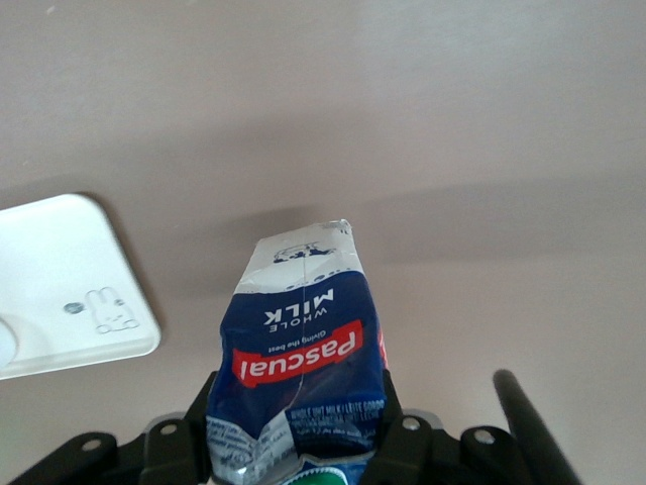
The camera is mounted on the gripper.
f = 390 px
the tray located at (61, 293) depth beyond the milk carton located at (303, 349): 35.2 centimetres
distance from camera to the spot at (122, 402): 55.8 centimetres
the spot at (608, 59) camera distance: 34.3 centimetres
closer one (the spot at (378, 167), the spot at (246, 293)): the spot at (246, 293)
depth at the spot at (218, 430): 11.0 centimetres
